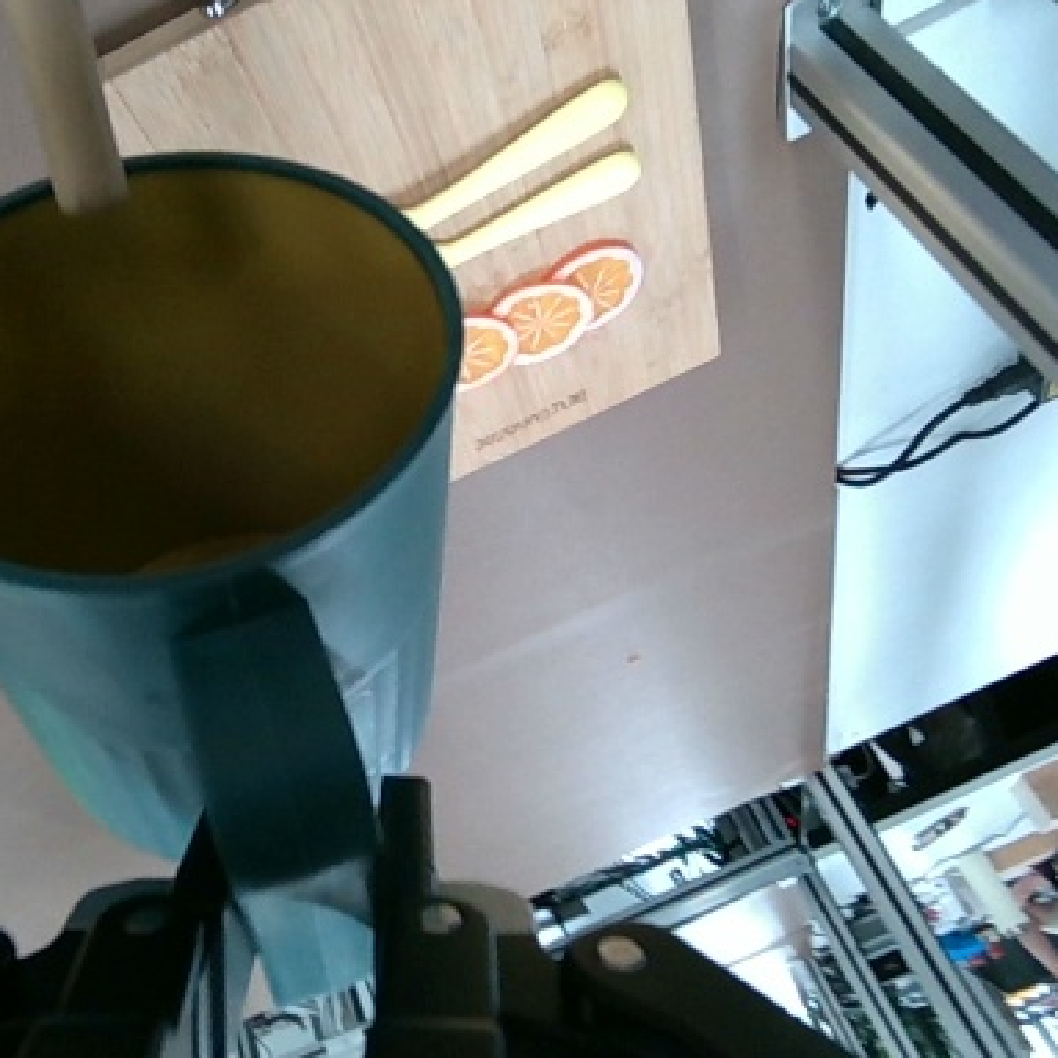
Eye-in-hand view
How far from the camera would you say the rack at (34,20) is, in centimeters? 12.8 centimeters.
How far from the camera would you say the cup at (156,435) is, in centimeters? 19.8 centimeters.
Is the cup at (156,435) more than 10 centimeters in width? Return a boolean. False
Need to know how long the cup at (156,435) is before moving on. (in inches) 4.3 inches.
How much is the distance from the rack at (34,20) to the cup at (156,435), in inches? 3.3 inches.
